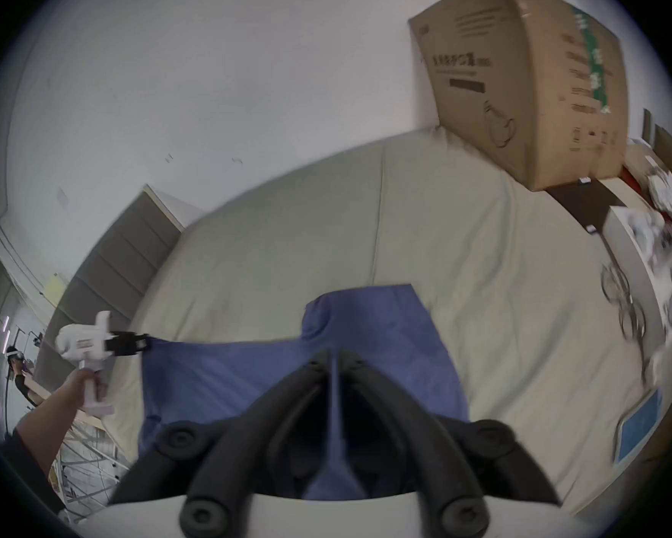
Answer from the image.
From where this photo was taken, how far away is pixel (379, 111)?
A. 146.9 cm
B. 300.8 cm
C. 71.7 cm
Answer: C
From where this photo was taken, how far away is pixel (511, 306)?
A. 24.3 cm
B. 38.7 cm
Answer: A
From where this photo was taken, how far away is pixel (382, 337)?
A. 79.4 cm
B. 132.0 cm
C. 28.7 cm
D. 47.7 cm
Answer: C
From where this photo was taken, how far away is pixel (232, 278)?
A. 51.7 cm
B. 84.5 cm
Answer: A
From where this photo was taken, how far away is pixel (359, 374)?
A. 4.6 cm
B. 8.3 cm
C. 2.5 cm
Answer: B
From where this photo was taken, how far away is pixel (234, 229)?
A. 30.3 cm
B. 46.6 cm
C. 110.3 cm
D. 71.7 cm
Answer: D
